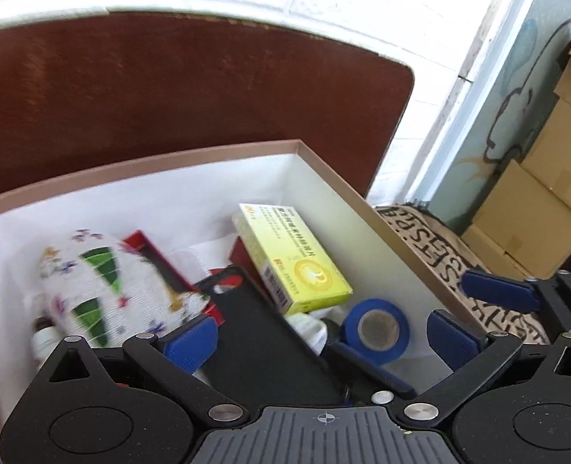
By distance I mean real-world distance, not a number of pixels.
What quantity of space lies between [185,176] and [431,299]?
22.8 centimetres

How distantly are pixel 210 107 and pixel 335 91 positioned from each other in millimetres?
135

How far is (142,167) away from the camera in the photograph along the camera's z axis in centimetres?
24.4

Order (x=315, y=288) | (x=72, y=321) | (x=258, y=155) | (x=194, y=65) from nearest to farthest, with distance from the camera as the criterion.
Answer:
(x=72, y=321) → (x=194, y=65) → (x=315, y=288) → (x=258, y=155)

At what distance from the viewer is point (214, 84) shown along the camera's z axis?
0.25 m

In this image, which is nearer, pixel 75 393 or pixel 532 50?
pixel 75 393

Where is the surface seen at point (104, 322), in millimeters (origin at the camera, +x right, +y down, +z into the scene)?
(-103, 50, 164)

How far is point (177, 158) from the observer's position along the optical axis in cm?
26.0

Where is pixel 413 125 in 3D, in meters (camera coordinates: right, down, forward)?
(0.221, -0.189, 0.537)

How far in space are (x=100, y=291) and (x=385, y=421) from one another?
17.5 cm

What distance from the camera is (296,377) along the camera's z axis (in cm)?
19.4

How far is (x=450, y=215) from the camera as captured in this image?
0.94m

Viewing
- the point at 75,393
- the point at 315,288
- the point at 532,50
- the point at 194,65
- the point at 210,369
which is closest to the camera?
the point at 75,393

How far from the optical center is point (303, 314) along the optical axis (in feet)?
0.85

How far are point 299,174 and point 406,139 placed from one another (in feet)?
1.03

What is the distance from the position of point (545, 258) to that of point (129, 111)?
1.18 metres

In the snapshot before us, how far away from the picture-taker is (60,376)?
0.238 ft

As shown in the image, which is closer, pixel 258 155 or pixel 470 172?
pixel 258 155

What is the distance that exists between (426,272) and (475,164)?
28.40 inches

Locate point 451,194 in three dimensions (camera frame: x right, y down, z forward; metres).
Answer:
(0.449, -0.105, 0.825)

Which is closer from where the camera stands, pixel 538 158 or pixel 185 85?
pixel 185 85

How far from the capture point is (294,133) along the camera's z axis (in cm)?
33.2

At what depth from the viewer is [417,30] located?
0.38m
